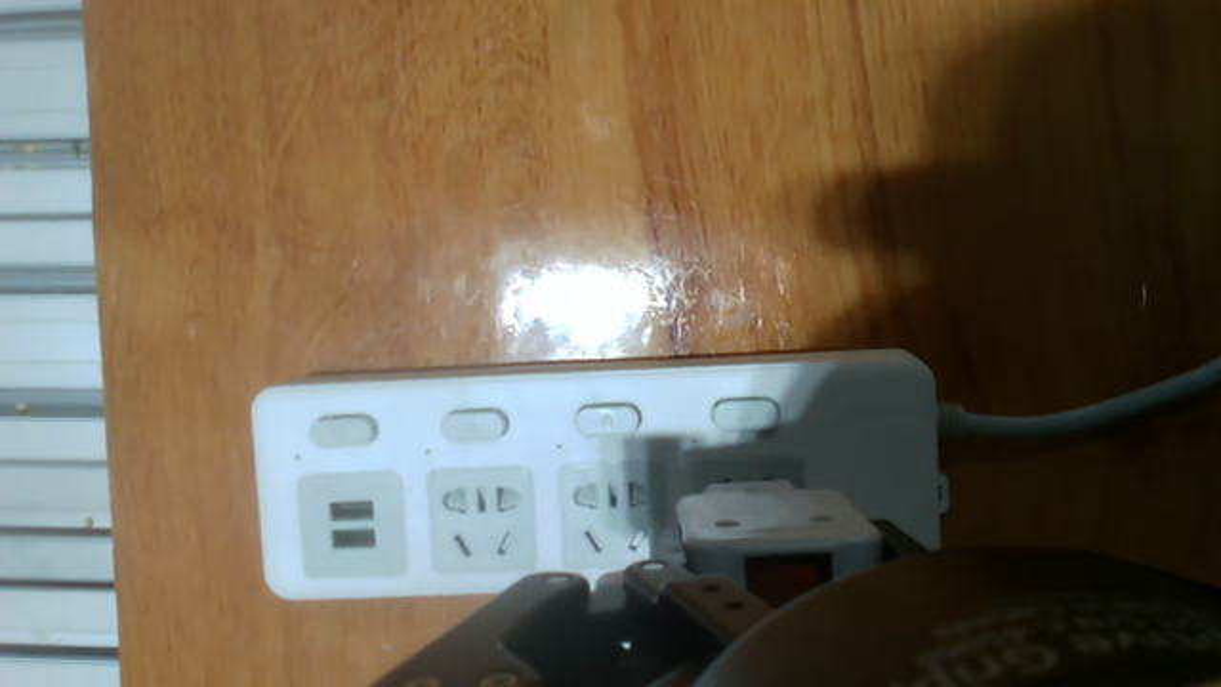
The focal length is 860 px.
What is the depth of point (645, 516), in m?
0.266
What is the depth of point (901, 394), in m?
0.259
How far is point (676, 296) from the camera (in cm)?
29.4
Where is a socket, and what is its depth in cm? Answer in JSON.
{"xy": [481, 497], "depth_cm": 27.0}
